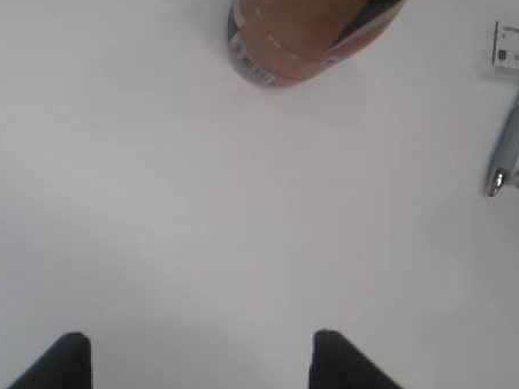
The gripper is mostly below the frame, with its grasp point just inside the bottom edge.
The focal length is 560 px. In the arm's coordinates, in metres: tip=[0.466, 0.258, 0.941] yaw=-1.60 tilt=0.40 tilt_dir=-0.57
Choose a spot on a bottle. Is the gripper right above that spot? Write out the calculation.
Bottle: pixel (299, 18)
Where the gripper would land: (124, 278)
Offset right in the picture: about 0.059 m
Offset up in the picture: about 0.110 m
Picture right, in the arm's axes = (cos(yaw), sin(yaw)) = (cos(-1.60), sin(-1.60)) = (-0.029, -1.000)
Picture up, in the arm's axes = (-sin(yaw), cos(yaw)) = (1.000, -0.029)
Move = offset right * picture right + offset up * picture up = 0.059 * (-0.029, -1.000) + 0.110 * (1.000, -0.029) = (0.108, -0.062) m
Goal = tip + move = (0.466, 0.258) + (0.108, -0.062) = (0.574, 0.196) m
Distance to move = sqrt(0.108^2 + (-0.062)^2) = 0.125 m
Lined up (within 0.02 m)? 0.125 >= 0.02, so no
